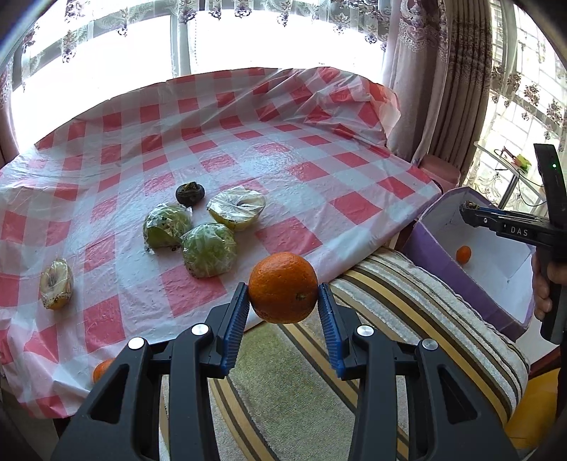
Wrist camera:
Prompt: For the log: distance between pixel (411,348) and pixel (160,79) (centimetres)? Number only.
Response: 88.2

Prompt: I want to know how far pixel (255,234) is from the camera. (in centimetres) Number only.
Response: 24.8

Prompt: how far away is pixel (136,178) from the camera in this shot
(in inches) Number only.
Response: 13.6

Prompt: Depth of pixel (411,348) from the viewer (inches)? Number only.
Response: 2.6

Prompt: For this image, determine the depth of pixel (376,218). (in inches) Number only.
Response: 10.8

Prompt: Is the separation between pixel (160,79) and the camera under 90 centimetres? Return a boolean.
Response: True

